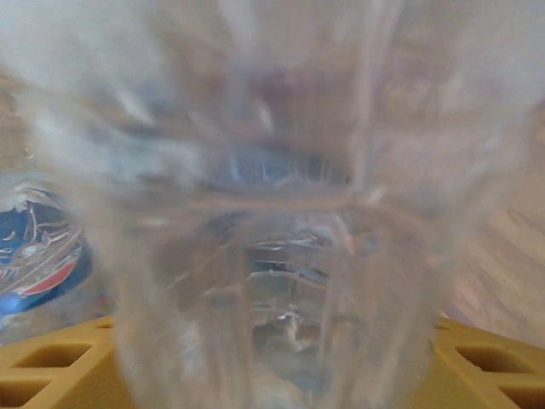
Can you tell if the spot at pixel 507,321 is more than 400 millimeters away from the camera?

no

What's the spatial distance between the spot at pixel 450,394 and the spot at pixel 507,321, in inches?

8.1 inches

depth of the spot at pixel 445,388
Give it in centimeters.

6.5 centimeters

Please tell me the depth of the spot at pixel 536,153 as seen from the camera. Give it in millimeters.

220 millimeters

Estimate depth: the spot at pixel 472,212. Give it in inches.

9.0 inches

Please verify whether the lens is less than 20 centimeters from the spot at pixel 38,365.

yes

